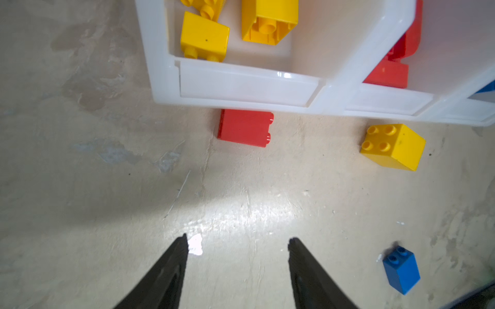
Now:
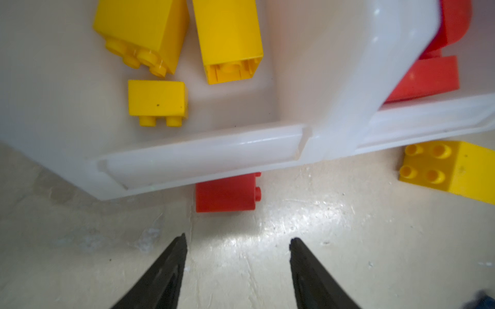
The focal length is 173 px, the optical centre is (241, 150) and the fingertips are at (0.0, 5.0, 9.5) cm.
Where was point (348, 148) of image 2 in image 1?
[340, 108]
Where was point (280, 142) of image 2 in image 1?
[302, 86]
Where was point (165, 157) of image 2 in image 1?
[224, 73]
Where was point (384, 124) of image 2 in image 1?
[364, 95]
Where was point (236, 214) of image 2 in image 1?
[245, 154]
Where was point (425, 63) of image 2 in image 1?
[391, 63]
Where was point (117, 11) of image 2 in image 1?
out of view
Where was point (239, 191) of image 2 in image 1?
[257, 129]
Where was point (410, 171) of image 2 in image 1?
[368, 144]
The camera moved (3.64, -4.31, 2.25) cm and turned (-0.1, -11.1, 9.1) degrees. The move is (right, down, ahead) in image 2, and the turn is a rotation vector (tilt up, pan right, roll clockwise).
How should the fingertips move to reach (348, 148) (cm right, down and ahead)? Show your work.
Same point in image 1: (340, 108)
Lens distortion: small
Corrected for the turn = (340, 108) rotated by (0.1, 11.1, -9.1) degrees = (381, 81)
Parallax in y = 81 − 148 = -67 px
Pixels from centre = 81 − 150 = -69 px
Depth = (focal length × move down − pixels from centre × move ahead) / parallax = (173 × (-4.31) − (-69) × 2.25) / (-67) = (-745.63 − (-155.25)) / (-67) = -590.38 / (-67) = 8.8 cm
Right of the camera = (x − centre x) × depth / focal length = (348 − 241) × 8.8 / 173 = 5.4 cm
Down from the camera = (y − centre y) × depth / focal length = (148 − 150) × 8.8 / 173 = -0.1 cm
From the fingertips = (right, down, depth) − fingertips = (5.4, -0.1, 8.8) − (0.0, 5.0, 9.5) = (5.4, -5.1, -0.7) cm
Between the fingers? no
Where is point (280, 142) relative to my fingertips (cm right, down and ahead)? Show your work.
Same point in image 1: (302, 86)
Lens distortion: small
Corrected for the turn = (302, 86) rotated by (0.1, 11.1, -9.1) degrees = (330, 68)
Parallax in y = 68 − 142 = -74 px
Pixels from centre = 68 − 150 = -82 px
Depth = (focal length × move down − pixels from centre × move ahead) / parallax = (173 × (-4.31) − (-82) × 2.25) / (-74) = (-745.63 − (-184.5)) / (-74) = -561.13 / (-74) = 7.6 cm
Right of the camera = (x − centre x) × depth / focal length = (280 − 241) × 7.6 / 173 = 1.7 cm
Down from the camera = (y − centre y) × depth / focal length = (142 − 150) × 7.6 / 173 = -0.4 cm
From the fingertips = (right, down, depth) − fingertips = (1.7, -0.4, 7.6) − (0.0, 5.0, 9.5) = (1.7, -5.4, -1.9) cm
Between the fingers? no
